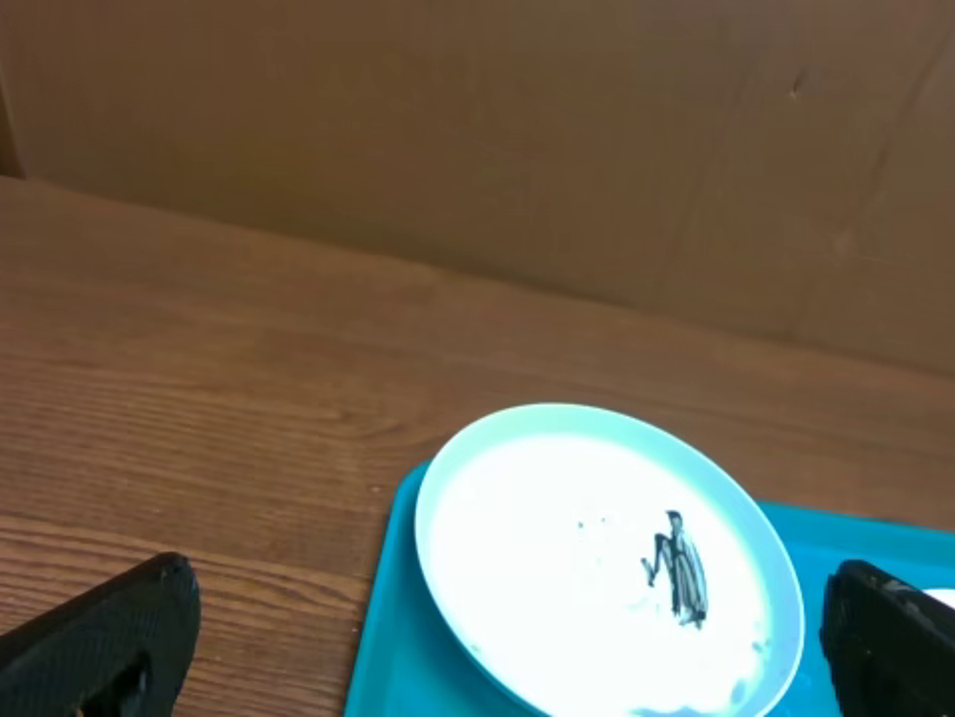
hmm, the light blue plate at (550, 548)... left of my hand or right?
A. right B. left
A
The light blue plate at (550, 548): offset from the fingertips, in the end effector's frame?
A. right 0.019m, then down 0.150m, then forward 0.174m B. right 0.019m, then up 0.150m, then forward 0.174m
A
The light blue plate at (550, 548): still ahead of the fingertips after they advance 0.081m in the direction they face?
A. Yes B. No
A
